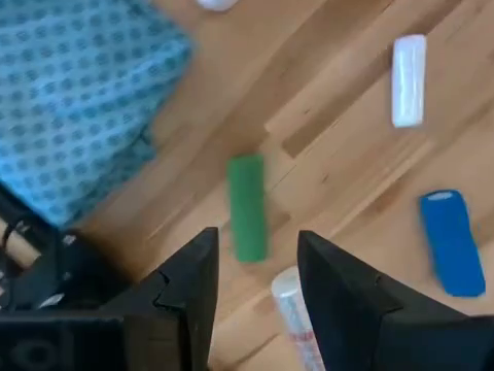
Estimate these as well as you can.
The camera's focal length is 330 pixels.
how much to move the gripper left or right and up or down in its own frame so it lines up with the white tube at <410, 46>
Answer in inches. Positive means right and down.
6, -3
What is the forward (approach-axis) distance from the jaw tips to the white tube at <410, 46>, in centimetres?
23
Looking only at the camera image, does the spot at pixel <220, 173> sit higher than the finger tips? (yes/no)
Yes
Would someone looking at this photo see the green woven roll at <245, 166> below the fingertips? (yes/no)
No
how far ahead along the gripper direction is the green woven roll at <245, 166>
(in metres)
0.20
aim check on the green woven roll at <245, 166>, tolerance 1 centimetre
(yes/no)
No
